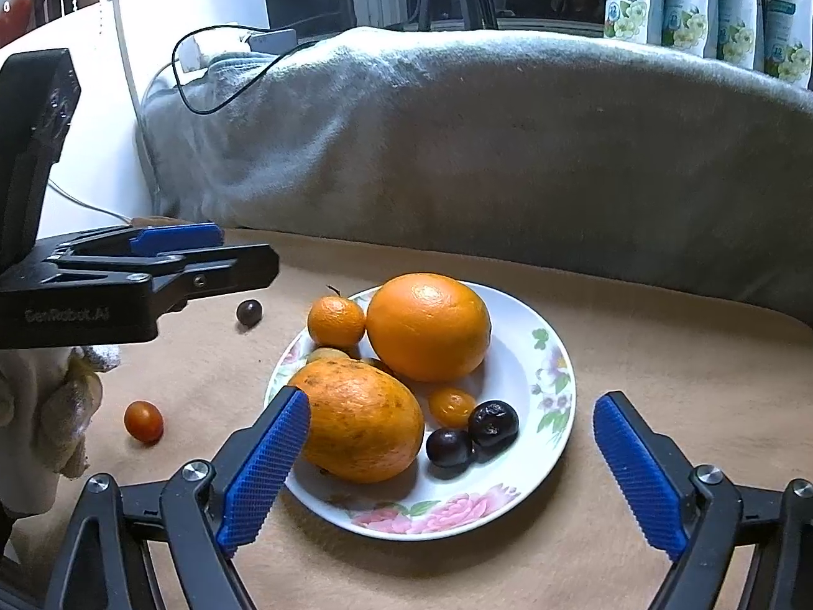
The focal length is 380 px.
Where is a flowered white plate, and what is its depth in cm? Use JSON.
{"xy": [527, 371], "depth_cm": 22.1}
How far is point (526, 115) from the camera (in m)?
0.227
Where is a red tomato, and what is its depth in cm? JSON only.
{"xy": [143, 421], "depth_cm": 19.6}
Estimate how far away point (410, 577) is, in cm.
14.6
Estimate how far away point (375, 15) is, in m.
0.846
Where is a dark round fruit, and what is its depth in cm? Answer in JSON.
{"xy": [493, 421], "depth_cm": 18.8}
